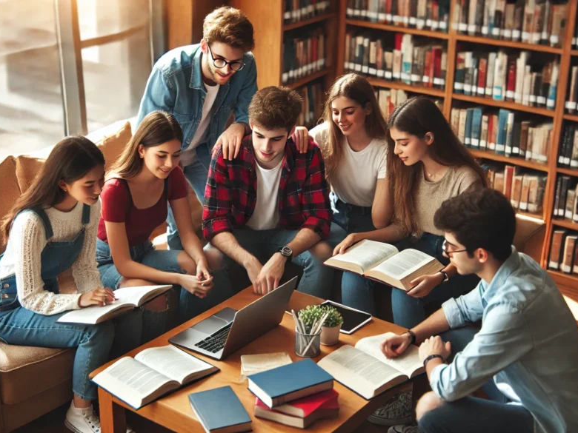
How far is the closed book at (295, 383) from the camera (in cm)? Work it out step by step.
Edge pixels: (253, 394), (327, 371)
Real size: about 21.7 cm
Apparent size = sqrt((327 - 253)^2 + (394 - 371)^2) = 77 px
Focal length: about 780 px
Depth = focal length * real size / apparent size = 780 * 21.7 / 77 = 219.8 cm
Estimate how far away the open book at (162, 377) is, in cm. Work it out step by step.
Edge pixels: (91, 379), (218, 369)
Real size: about 38.3 cm
Apparent size = sqrt((218 - 91)^2 + (379 - 369)^2) = 127 px
Depth = focal length * real size / apparent size = 780 * 38.3 / 127 = 235.2 cm
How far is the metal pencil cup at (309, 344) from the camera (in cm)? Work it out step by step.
Edge pixels: (307, 333), (307, 357)
Real size: about 7.5 cm
Apparent size = 357 - 333 = 24 px
Depth = focal length * real size / apparent size = 780 * 7.5 / 24 = 243.8 cm
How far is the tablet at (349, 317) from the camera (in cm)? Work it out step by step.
Edge pixels: (320, 304), (369, 321)
Real size: about 18.3 cm
Apparent size = sqrt((369 - 320)^2 + (321 - 304)^2) = 52 px
Depth = focal length * real size / apparent size = 780 * 18.3 / 52 = 274.5 cm
